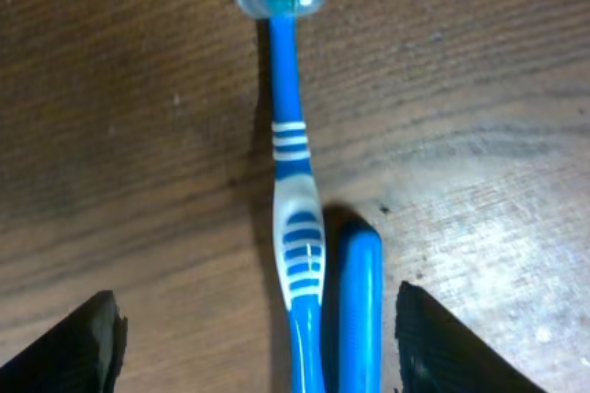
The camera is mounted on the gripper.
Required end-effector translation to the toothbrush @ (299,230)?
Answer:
Right 0.015 m, up 0.006 m and forward 0.023 m.
